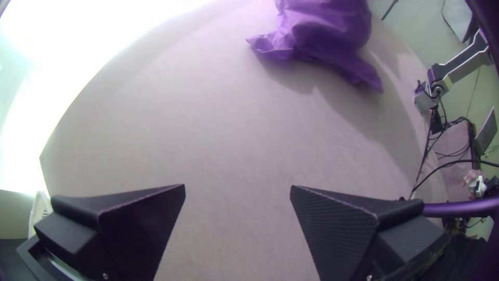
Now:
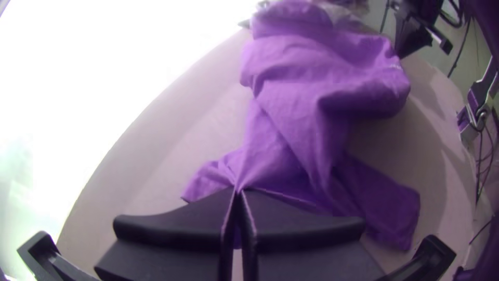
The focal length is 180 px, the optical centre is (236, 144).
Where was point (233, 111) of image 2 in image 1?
[237, 20]
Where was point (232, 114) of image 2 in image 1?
[236, 21]
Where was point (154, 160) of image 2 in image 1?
[179, 37]
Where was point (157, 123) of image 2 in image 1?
[184, 20]
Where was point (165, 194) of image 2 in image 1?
[183, 53]
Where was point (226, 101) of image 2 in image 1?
[233, 15]
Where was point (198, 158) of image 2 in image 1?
[209, 38]
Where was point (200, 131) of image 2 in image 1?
[214, 26]
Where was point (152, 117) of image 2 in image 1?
[181, 17]
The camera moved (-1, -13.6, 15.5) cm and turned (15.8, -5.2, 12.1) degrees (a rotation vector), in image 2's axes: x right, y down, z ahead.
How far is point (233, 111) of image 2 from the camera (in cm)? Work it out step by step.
Same point in image 1: (237, 20)
Lens distortion: too large to triangulate
Estimated depth: about 27.3 cm
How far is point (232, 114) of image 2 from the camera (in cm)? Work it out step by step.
Same point in image 1: (236, 21)
Lens distortion: too large to triangulate
Estimated depth: about 27.1 cm
